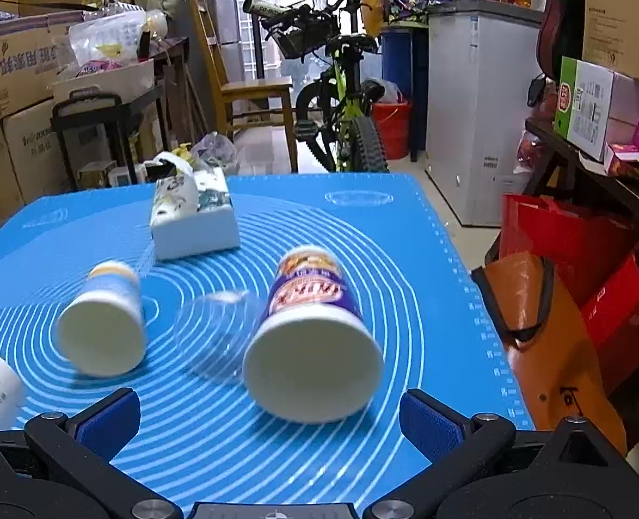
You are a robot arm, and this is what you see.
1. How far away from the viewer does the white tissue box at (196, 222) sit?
0.389m
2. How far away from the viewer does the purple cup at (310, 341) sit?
0.209m
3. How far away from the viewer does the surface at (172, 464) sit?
0.206m
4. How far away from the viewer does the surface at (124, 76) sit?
0.744m
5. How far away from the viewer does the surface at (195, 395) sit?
0.253m
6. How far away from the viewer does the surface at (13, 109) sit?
0.659m
